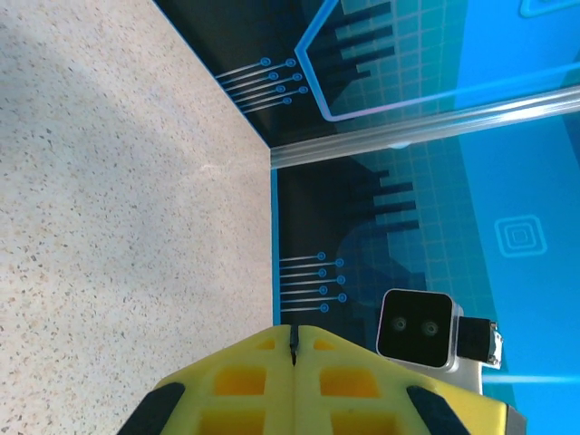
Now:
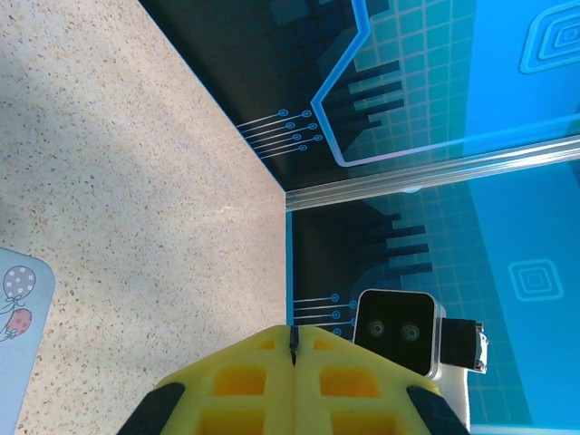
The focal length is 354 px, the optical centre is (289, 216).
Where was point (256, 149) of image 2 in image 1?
[238, 102]
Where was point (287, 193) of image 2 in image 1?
[272, 149]
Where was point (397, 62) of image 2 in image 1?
[388, 4]
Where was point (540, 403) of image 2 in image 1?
[517, 353]
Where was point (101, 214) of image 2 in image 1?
[62, 172]
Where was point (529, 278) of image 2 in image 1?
[515, 234]
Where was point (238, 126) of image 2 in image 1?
[217, 77]
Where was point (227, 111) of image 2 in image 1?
[205, 59]
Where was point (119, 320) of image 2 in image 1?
[90, 285]
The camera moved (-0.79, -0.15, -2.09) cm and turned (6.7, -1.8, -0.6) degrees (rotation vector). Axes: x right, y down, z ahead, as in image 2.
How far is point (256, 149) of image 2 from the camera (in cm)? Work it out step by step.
Same point in image 1: (238, 102)
Lens distortion: small
With the camera's turn undone = (238, 102) rotated by (-6.7, 1.8, 0.6) degrees = (252, 146)
Parallax in x = 252 − 256 = -4 px, too small to triangulate
Depth ≈ 74.2 cm
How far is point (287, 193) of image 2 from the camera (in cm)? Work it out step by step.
Same point in image 1: (272, 149)
Lens distortion: small
With the camera's turn undone = (272, 149) rotated by (-6.7, 1.8, 0.6) degrees = (284, 191)
Parallax in x = 284 − 287 = -3 px, too small to triangulate
Depth ≈ 89.1 cm
